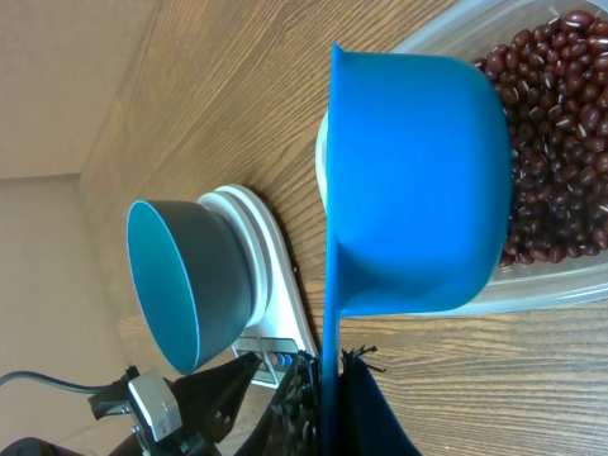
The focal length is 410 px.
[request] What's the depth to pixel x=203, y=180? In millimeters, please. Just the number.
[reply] 514
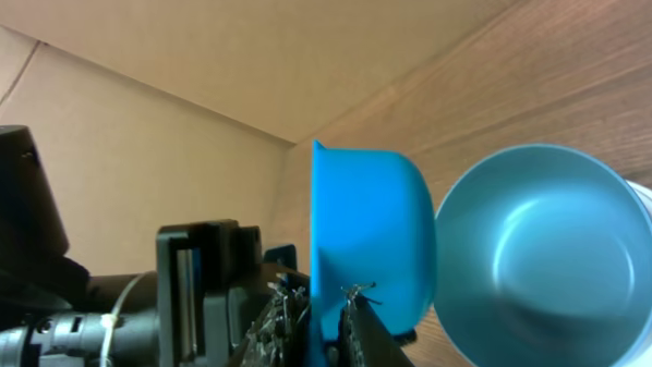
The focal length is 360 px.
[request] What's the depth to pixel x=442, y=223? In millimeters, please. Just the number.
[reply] 320
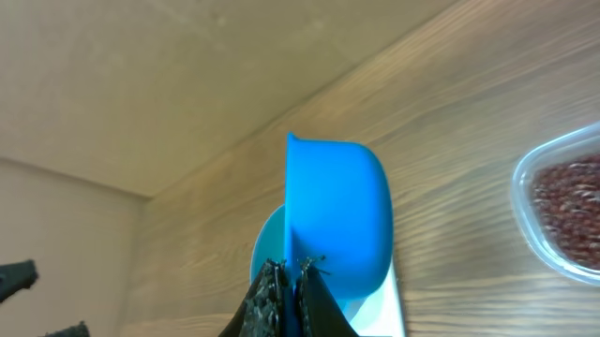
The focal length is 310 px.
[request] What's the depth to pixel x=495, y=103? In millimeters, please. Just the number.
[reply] 357
